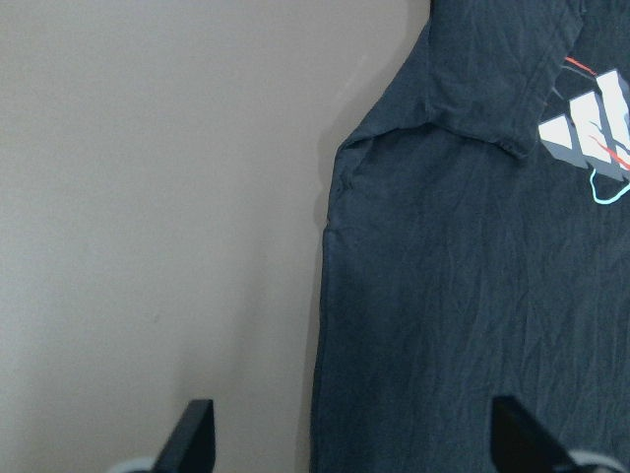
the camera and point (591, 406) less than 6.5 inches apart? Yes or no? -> no
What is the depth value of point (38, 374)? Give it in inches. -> 8.3 inches
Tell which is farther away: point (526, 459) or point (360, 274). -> point (360, 274)
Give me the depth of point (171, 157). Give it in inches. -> 9.7 inches
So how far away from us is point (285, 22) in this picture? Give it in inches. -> 11.3 inches
